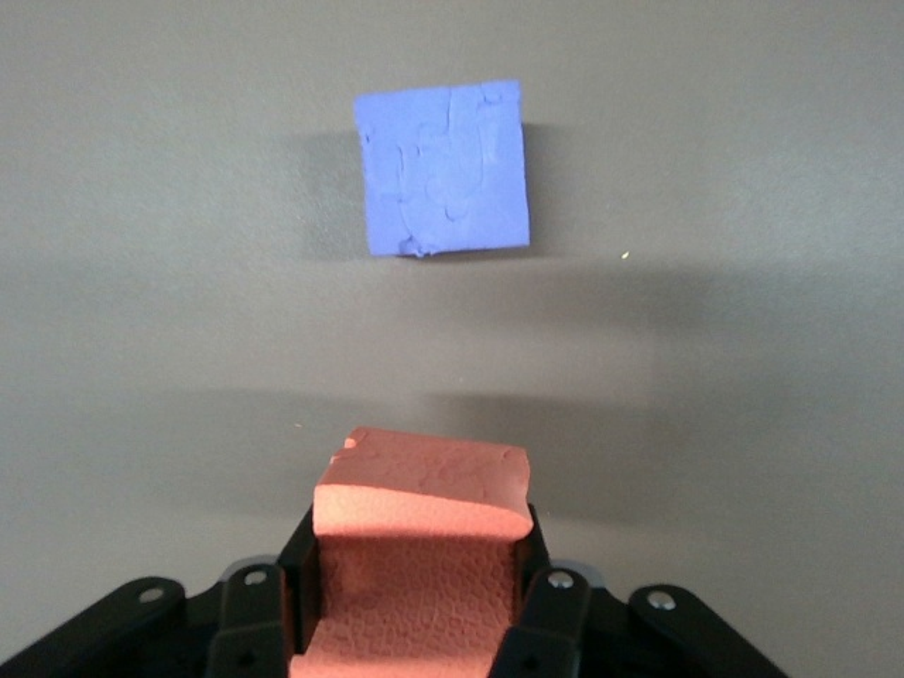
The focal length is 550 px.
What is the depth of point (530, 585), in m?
0.12
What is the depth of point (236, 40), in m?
0.25
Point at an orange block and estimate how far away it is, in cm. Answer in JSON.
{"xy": [420, 530], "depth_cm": 14.1}
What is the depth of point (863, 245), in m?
0.26
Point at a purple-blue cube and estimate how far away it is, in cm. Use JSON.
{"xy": [442, 171], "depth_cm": 20.3}
